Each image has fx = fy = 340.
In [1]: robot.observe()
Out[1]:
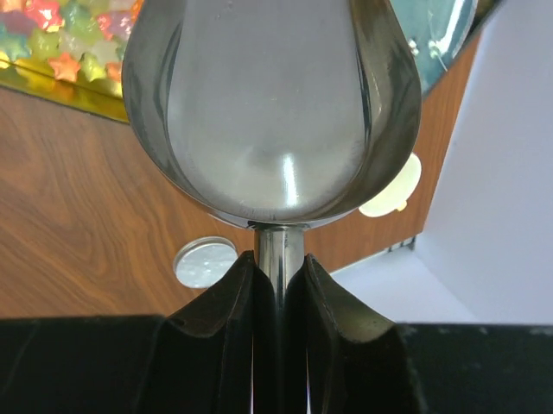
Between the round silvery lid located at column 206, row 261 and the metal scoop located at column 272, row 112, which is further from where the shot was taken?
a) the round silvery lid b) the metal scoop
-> a)
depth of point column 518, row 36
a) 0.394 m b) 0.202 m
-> a)
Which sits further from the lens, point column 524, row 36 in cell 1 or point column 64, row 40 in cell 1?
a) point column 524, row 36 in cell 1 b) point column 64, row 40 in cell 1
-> a)
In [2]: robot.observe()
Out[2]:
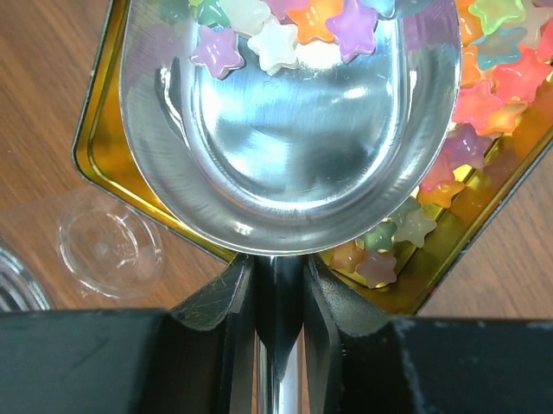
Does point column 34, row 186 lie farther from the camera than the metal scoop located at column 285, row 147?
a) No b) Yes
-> b)
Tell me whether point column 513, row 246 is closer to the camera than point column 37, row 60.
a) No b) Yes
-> b)
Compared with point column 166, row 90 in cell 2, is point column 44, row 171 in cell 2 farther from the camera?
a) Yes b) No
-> a)
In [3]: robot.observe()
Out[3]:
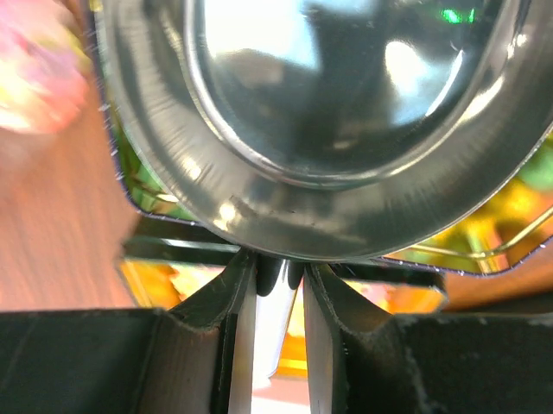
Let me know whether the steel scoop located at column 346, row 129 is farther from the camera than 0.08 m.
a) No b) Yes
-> b)
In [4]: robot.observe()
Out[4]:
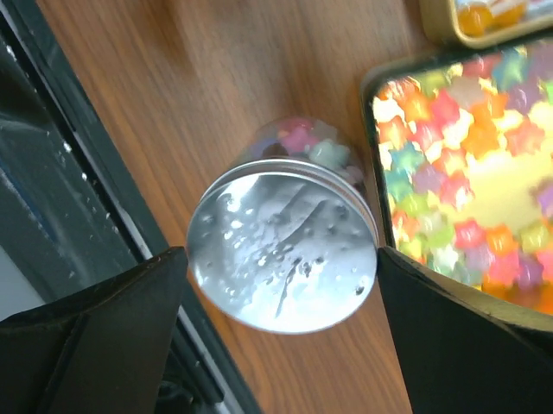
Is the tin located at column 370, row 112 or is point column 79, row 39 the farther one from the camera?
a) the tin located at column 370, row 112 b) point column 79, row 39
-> b)
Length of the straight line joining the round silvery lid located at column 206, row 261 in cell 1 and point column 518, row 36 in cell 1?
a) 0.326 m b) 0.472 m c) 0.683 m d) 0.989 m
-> b)
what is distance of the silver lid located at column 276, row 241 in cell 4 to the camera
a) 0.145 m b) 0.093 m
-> a)
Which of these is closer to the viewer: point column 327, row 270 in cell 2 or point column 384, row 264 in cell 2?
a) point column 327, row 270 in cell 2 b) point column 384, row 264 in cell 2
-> a)
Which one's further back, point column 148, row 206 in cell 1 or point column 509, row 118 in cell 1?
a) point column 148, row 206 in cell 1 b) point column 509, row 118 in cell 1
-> b)
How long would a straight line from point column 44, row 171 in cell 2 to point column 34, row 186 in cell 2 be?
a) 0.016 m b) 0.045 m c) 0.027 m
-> a)
